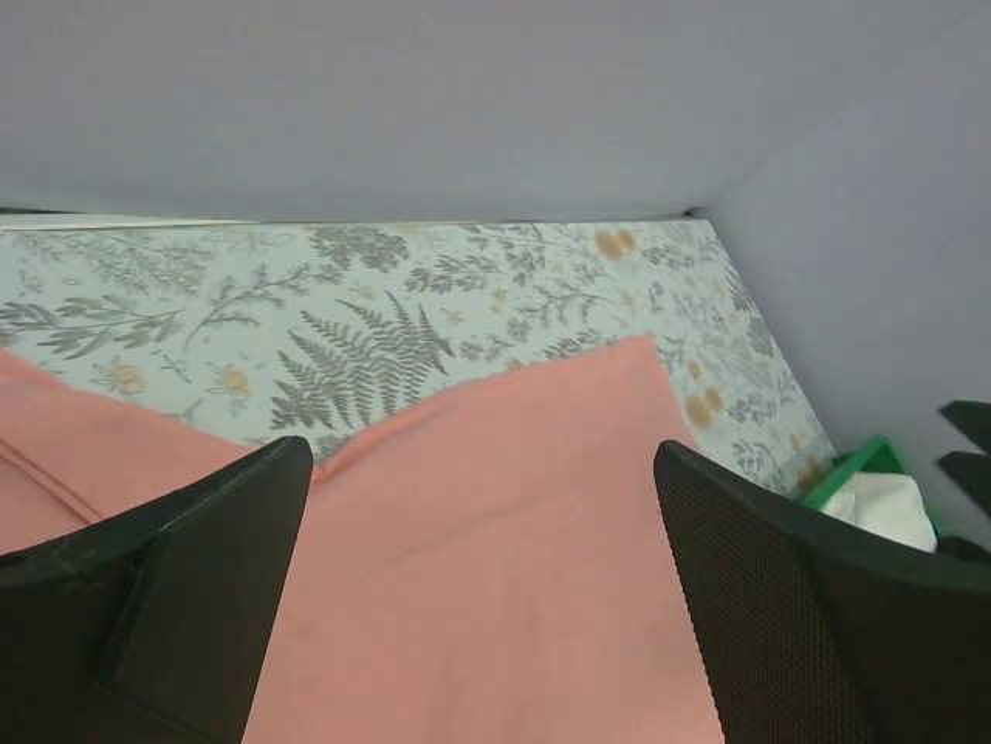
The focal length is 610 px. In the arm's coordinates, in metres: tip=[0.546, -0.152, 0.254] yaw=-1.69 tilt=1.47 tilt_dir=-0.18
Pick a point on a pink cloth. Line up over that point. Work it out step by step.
Pink cloth: pixel (483, 592)
Going straight down, the gripper lands at: (239, 613)
Gap right in the image ≈ 0.151 m
Gap up in the image ≈ 0.031 m
Image right, in the arm's axes = (cos(yaw), sin(yaw)) = (cos(-1.69), sin(-1.69)) = (-0.119, -0.993)
Image up, in the arm's axes = (-sin(yaw), cos(yaw)) = (0.993, -0.119)
Move = gap right × image right + gap up × image up = 0.151 × (-0.119, -0.993) + 0.031 × (0.993, -0.119) = (0.013, -0.154) m
Goal = tip + move = (0.546, -0.152) + (0.013, -0.154) = (0.559, -0.306) m
Distance to move = √(0.013² + (-0.154)²) = 0.155 m
Lined up to begin with (within 0.02 m)? 0.155 ≥ 0.02, so no
